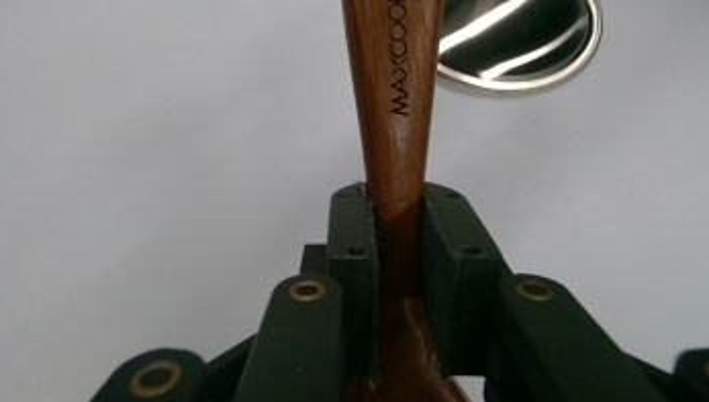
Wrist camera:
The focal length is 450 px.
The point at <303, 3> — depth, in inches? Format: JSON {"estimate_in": 11.0}
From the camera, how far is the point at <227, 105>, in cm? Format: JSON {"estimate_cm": 24.6}
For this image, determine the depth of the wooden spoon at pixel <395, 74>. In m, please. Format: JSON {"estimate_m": 0.087}
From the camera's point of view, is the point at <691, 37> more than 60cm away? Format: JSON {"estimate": false}
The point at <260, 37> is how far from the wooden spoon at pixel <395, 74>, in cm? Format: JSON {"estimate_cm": 20.5}
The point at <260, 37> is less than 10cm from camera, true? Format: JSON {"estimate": false}
